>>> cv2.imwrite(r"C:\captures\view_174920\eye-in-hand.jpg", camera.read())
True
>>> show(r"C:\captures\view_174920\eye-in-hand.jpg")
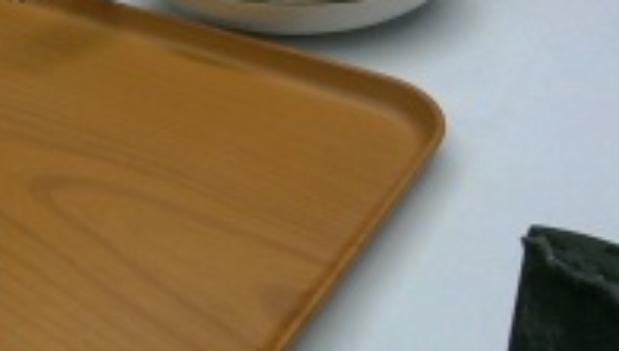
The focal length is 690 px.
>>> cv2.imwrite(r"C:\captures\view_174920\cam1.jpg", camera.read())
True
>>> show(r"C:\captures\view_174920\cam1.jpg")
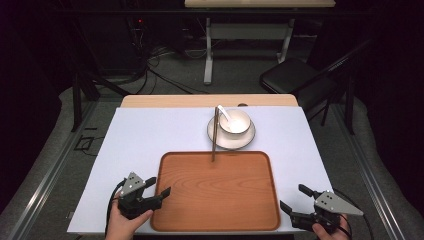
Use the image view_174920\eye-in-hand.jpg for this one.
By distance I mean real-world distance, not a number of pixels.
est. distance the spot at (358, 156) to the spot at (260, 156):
0.037 metres
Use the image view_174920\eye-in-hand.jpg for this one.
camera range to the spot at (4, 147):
0.259 metres
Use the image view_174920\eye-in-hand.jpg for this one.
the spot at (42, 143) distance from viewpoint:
0.262 metres
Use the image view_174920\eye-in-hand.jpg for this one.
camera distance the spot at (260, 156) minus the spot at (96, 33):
-0.077 metres
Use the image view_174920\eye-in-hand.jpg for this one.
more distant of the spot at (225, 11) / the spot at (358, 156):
The spot at (225, 11)
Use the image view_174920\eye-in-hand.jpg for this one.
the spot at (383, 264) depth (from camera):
0.226 metres
